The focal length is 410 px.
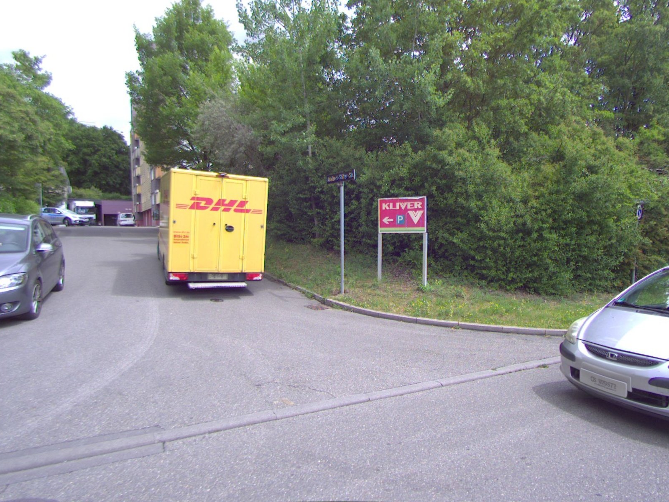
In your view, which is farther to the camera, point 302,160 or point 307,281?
point 302,160

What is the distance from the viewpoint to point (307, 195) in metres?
13.6

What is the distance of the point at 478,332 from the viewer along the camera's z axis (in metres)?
7.29

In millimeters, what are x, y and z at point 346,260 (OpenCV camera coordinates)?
(355, 275, 11776)

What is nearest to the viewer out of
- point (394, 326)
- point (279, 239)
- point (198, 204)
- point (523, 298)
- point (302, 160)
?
point (394, 326)

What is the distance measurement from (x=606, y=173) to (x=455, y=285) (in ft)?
14.6

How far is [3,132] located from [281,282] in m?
10.6

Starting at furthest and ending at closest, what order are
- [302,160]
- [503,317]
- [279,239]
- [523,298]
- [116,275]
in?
[279,239]
[302,160]
[116,275]
[523,298]
[503,317]

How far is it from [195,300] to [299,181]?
5930 mm

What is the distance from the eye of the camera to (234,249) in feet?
29.6

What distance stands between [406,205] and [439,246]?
6.13 ft

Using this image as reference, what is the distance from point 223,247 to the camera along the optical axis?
29.2 ft

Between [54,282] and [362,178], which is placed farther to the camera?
[362,178]

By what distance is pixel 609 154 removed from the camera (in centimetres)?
1002

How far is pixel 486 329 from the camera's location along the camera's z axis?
7505 mm

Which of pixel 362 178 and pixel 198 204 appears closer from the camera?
pixel 198 204

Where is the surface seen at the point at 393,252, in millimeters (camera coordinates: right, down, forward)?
(1740, 35, 12092)

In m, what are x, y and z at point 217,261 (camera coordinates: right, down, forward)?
(-2.52, 0.21, 8.89)

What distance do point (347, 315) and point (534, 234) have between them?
5220 mm

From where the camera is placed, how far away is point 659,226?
11.8 metres

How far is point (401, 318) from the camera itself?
26.4 ft

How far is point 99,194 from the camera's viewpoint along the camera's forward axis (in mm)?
73354

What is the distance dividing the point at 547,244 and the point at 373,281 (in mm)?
4283
